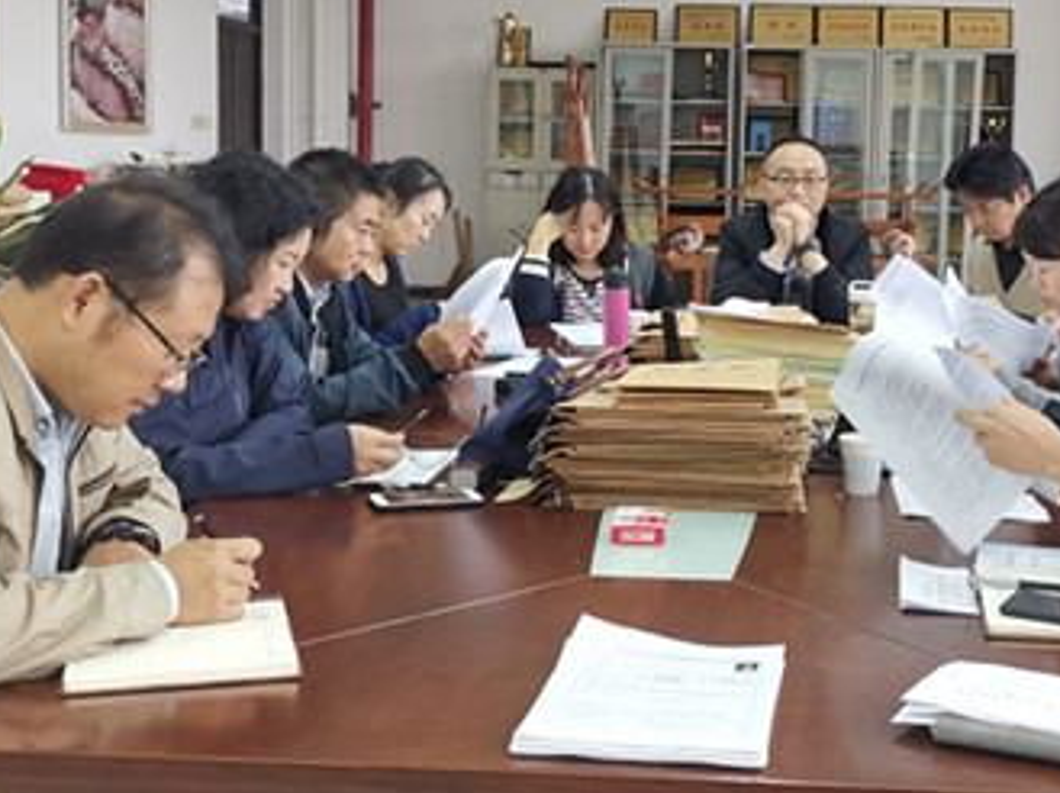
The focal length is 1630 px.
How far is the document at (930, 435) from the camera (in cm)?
192.8
